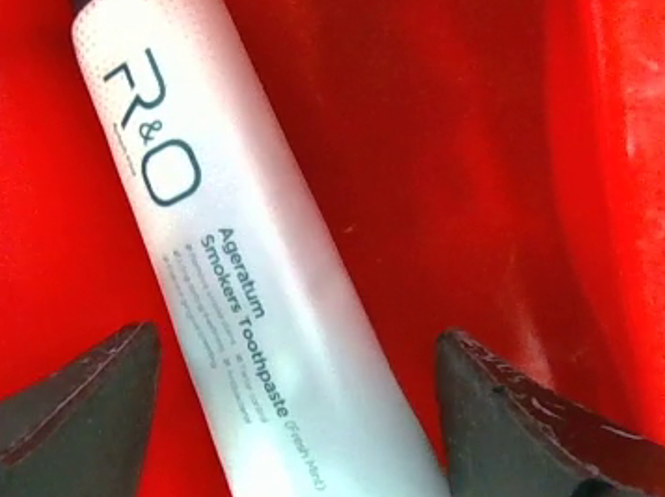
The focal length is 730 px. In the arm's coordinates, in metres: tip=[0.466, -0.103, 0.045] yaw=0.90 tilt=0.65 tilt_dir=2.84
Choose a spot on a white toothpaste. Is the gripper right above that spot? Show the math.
White toothpaste: at (334, 479)
Spot straight below the gripper: (293, 337)
Error right in the image ≈ 0.016 m
Error up in the image ≈ -0.012 m
Image right, in the arm's axes = (cos(yaw), sin(yaw)) = (cos(0.90), sin(0.90)) = (0.622, 0.783)
Image up, in the arm's axes = (-sin(yaw), cos(yaw)) = (-0.783, 0.622)
Move = error right × image right + error up × image up = 0.016 × (0.622, 0.783) + (-0.012) × (-0.783, 0.622) = (0.019, 0.005) m
Target = tip + move = (0.466, -0.103) + (0.019, 0.005) = (0.485, -0.098) m
Length of the move = √(0.019² + 0.005²) = 0.01965 m
Lined up (within 0.02 m)? 0.01965 < 0.02, so yes
